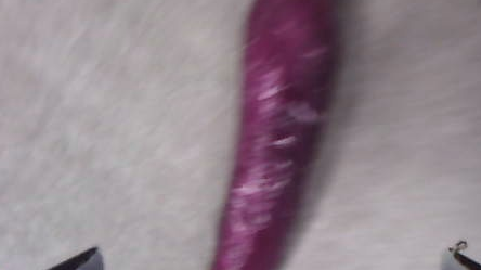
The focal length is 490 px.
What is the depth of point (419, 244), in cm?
22.9
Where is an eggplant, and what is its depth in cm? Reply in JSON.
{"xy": [274, 152], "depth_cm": 19.6}
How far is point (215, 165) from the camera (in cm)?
23.5
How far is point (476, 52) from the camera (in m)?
0.209
